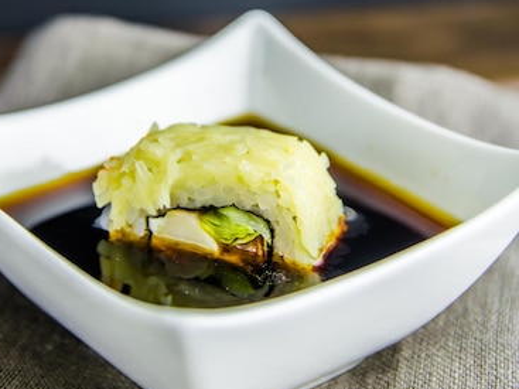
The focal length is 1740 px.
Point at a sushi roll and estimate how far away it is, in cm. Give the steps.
Pixel: (224, 197)
Edge pixels: (94, 186), (342, 211)
Apparent span = sqrt((342 - 94)^2 + (211 - 186)^2) = 249 px
True span ≈ 4.5 cm
Distance from the camera = focal length * true span / apparent span = 1740 * 4.5 / 249 = 31.4 cm
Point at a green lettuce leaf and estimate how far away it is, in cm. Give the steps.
Pixel: (234, 225)
Edge pixels: (200, 218), (270, 232)
Apparent span = sqrt((270 - 200)^2 + (232 - 218)^2) = 71 px
True span ≈ 1.3 cm
Distance from the camera = focal length * true span / apparent span = 1740 * 1.3 / 71 = 31.9 cm
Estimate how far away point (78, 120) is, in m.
0.351
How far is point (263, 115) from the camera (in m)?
0.375
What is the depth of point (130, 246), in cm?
31.6
